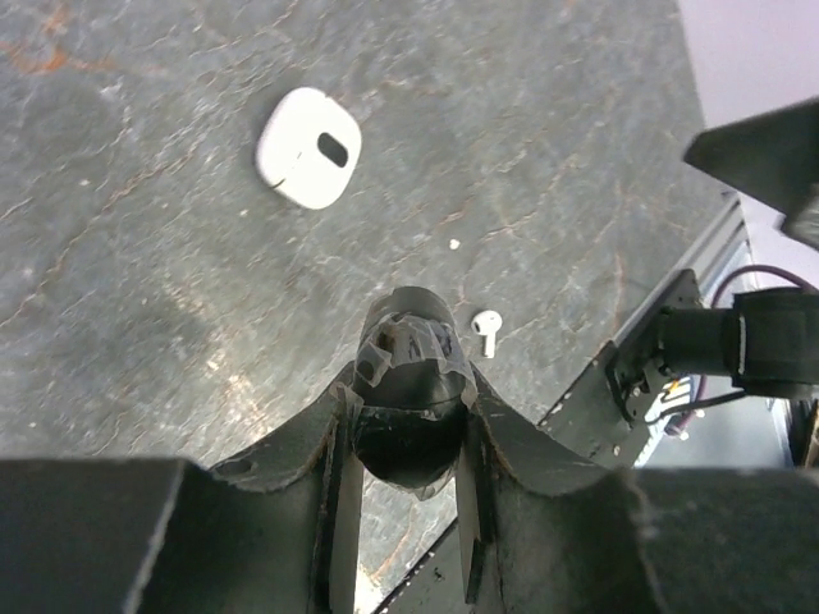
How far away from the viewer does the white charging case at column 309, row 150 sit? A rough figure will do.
Around 9 inches
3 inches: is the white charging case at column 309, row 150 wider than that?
No
